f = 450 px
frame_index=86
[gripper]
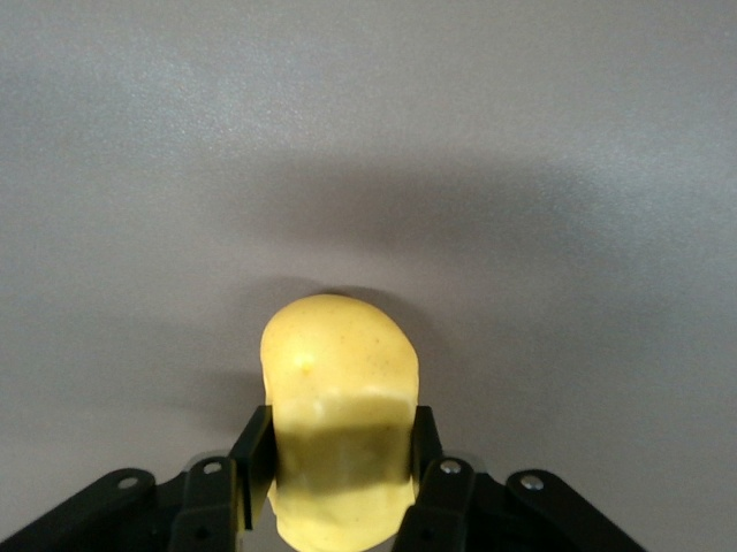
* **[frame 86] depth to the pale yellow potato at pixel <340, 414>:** 13 cm
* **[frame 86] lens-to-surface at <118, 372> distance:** 17 cm
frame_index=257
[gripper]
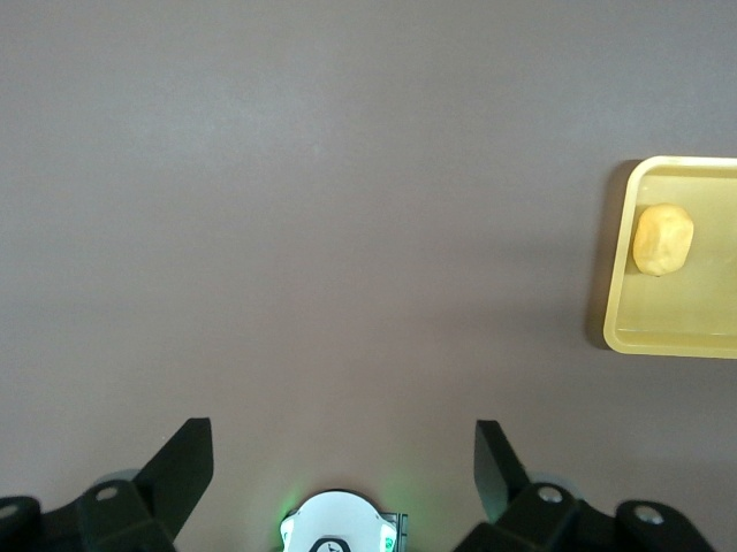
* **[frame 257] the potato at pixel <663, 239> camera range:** 54 cm
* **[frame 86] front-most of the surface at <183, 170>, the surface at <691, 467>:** The surface at <183, 170>
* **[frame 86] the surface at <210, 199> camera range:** 15 cm
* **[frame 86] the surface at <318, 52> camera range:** 14 cm
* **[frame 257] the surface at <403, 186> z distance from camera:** 59 cm
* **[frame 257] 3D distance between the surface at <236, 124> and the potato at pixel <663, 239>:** 56 cm
